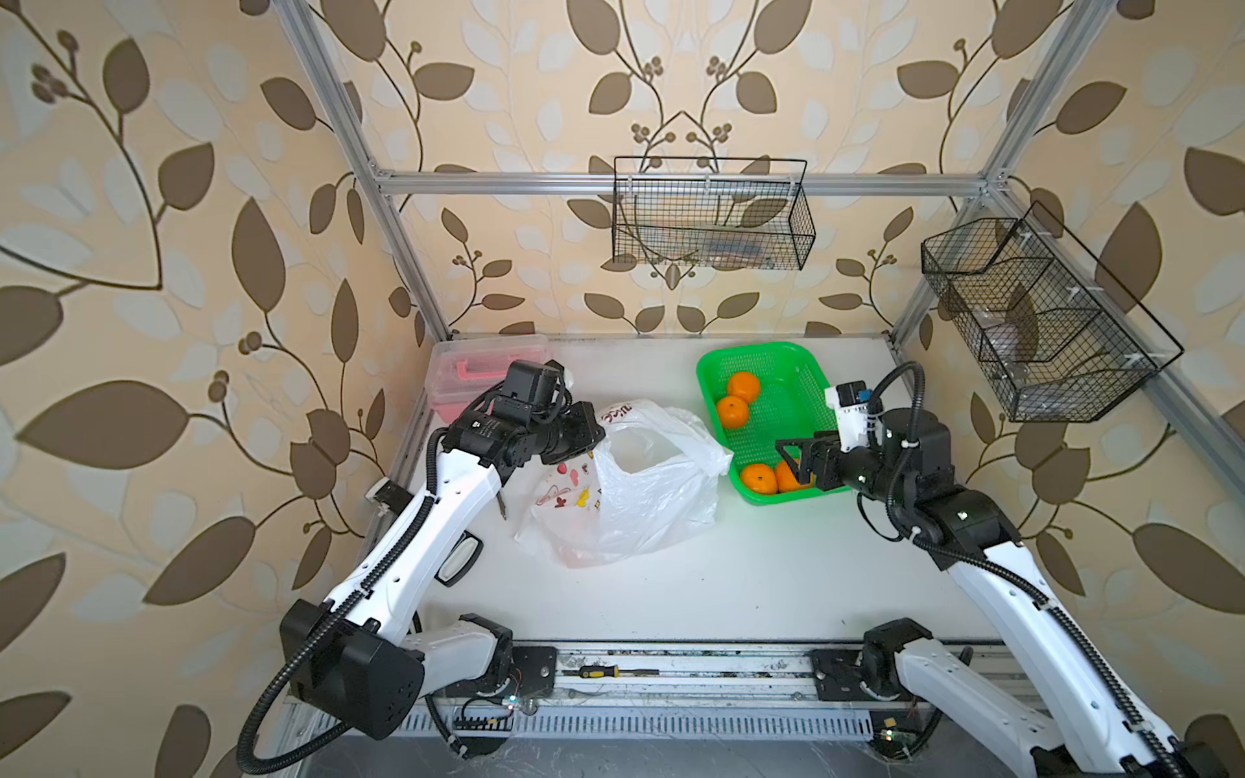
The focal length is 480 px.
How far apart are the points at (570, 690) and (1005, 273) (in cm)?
102.9
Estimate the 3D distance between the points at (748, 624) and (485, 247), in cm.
93.3
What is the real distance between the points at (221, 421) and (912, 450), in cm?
85.5
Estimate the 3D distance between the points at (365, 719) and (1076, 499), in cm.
99.4
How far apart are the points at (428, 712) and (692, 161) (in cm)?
103.2
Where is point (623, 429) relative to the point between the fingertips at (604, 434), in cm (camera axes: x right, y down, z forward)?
3.1, -0.8, -1.2
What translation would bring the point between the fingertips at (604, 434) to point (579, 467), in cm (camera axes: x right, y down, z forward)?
-4.9, 6.5, 6.4
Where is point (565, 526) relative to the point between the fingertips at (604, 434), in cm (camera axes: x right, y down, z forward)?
-7.0, 16.2, 4.3
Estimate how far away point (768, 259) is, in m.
0.889
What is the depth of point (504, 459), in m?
0.524
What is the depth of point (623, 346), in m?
1.223
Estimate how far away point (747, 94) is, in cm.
83.3
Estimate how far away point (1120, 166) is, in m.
0.690
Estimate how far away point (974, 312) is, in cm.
84.0
